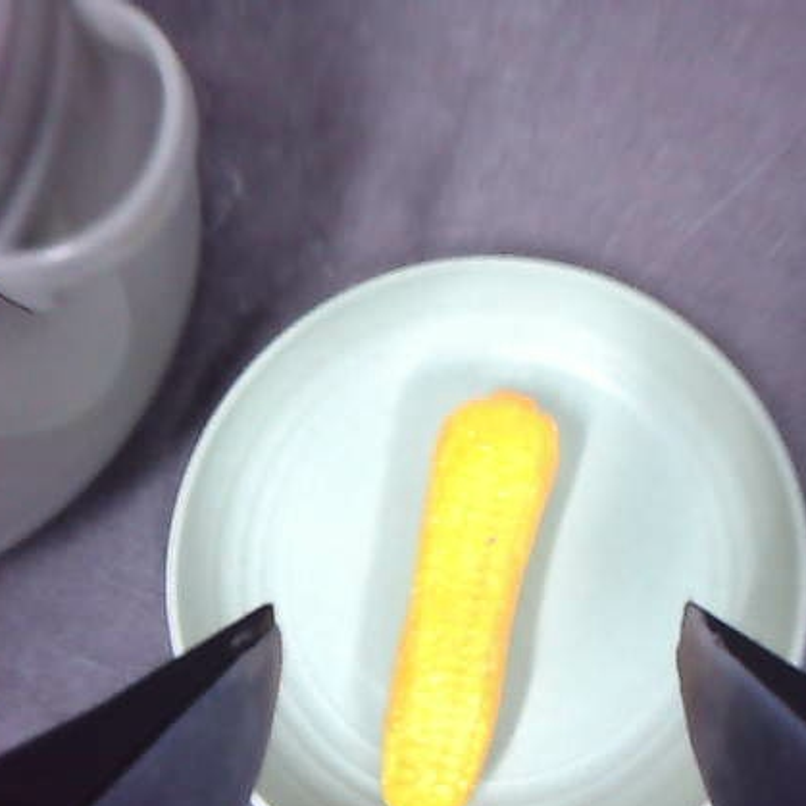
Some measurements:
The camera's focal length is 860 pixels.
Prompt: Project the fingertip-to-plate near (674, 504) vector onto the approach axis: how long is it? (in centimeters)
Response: 15.3

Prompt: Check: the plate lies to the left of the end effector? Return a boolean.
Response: False

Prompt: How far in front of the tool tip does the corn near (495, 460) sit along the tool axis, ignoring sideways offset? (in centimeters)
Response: 12.9

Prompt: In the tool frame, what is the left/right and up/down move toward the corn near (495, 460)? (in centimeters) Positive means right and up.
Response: [+0.4, -2.3]

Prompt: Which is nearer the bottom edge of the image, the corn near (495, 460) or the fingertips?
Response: The fingertips

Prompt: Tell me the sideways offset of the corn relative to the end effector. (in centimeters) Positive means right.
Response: +0.4

